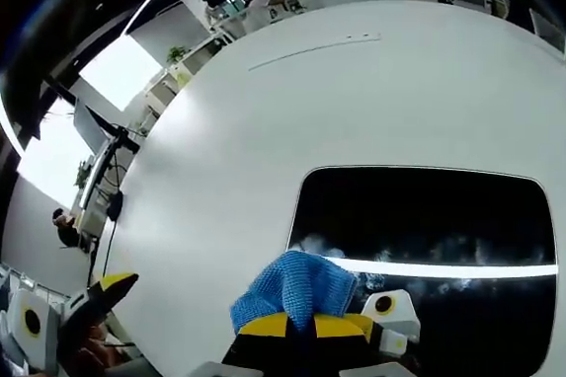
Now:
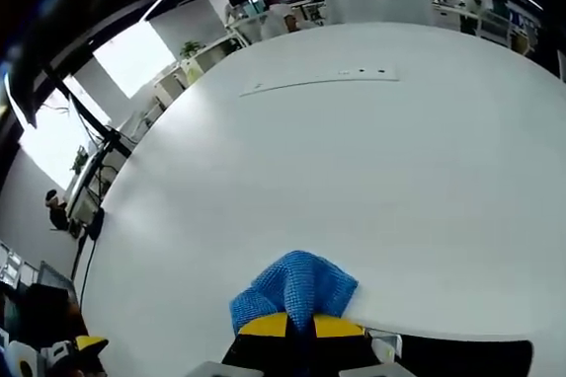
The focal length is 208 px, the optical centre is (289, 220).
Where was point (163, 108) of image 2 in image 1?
[157, 115]
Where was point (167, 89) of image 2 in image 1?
[158, 96]
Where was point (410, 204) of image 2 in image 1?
[403, 101]
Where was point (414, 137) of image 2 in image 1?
[397, 68]
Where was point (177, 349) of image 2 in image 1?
[221, 258]
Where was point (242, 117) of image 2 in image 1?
[256, 81]
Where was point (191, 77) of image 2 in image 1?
[181, 81]
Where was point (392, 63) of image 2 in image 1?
[376, 29]
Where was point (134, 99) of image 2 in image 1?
[127, 110]
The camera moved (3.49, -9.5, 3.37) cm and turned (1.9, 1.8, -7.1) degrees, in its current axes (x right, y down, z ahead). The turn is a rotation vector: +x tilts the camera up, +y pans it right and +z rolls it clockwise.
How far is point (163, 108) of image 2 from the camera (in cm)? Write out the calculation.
Same point in image 1: (157, 115)
Lens distortion: too large to triangulate
Depth by eye ≈ 362.3 cm
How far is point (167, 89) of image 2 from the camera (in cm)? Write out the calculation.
Same point in image 1: (158, 96)
Lens distortion: too large to triangulate
Depth by eye ≈ 323.6 cm
